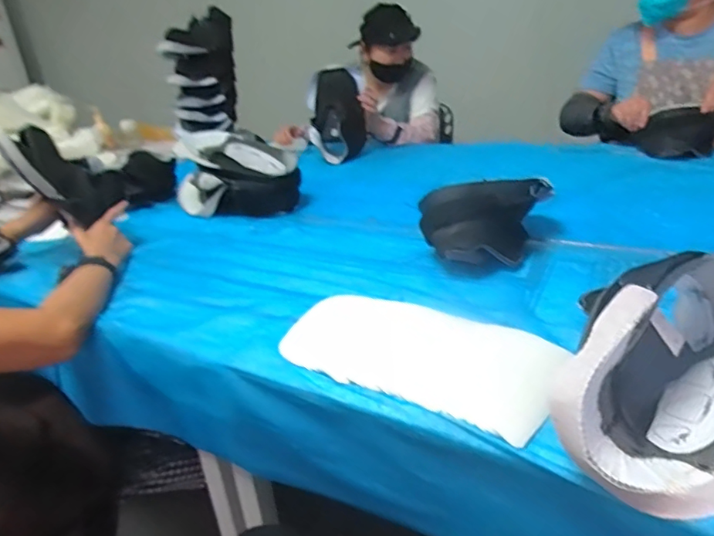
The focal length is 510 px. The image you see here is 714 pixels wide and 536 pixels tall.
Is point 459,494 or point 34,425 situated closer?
point 459,494

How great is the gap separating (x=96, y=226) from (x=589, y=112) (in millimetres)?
1445

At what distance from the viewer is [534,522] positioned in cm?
53.6

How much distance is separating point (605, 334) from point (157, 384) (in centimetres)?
62.2

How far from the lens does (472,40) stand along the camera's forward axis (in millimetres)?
2301

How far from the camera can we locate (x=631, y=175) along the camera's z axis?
3.854 feet

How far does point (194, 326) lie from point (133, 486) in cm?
55.9

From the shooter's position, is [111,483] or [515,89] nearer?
[111,483]

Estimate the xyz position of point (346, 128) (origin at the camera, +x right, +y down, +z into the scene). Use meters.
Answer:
(-0.035, -0.409, 1.497)

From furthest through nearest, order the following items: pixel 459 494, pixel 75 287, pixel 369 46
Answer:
pixel 369 46, pixel 75 287, pixel 459 494

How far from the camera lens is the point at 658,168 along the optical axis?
1212mm

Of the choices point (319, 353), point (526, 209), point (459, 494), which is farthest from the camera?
point (526, 209)

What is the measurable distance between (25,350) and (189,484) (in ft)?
2.054

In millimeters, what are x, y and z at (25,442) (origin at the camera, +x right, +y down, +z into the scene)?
(-589, 309, 865)

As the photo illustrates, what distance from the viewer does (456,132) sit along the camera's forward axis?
2399 mm

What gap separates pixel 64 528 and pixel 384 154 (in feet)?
4.130

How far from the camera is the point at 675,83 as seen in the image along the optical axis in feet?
4.860

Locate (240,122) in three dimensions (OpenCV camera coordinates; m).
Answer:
(-0.479, -0.594, 2.052)

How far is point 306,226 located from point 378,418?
59.1 cm

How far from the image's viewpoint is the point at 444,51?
2.321 meters

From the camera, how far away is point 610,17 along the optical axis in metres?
2.264

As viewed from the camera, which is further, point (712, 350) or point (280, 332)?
point (280, 332)

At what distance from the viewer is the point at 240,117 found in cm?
206.6
